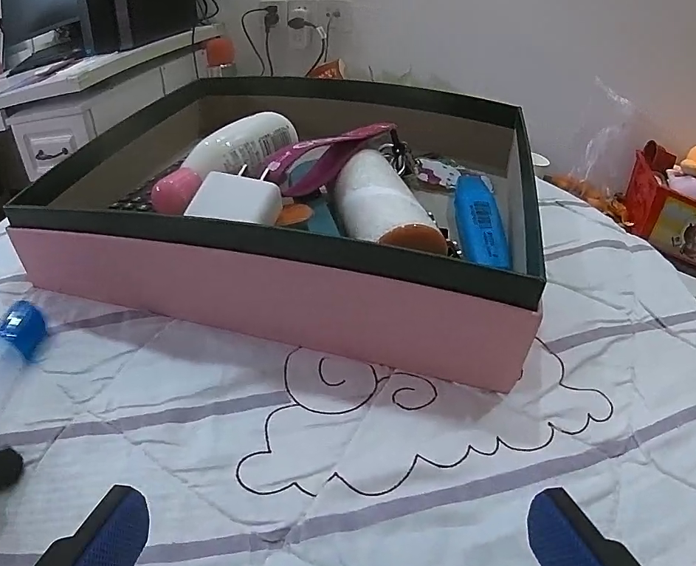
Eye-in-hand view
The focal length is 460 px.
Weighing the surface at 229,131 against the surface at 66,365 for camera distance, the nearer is the surface at 66,365.
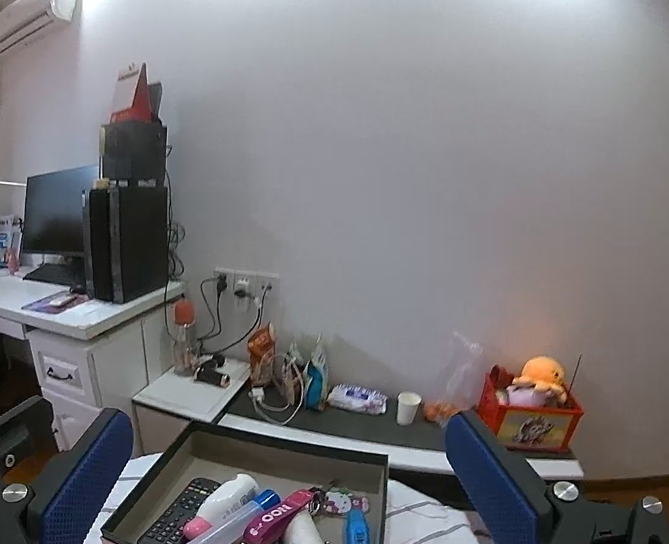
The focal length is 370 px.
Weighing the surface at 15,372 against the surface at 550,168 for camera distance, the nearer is the surface at 550,168.
